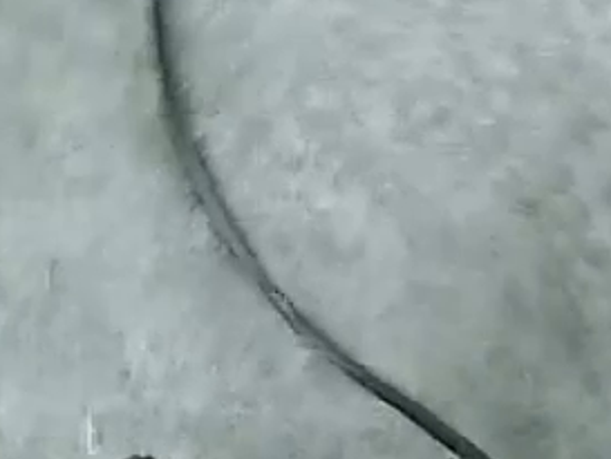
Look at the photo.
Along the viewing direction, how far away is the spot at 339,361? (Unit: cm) The depth is 18.6 cm.
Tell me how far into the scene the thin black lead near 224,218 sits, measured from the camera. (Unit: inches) 7.4 in.
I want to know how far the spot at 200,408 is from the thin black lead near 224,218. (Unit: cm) The distance is about 3.6 cm.
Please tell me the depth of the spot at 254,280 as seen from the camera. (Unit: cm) About 18.5 cm.
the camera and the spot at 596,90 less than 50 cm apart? Yes.
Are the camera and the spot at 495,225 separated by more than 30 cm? No.
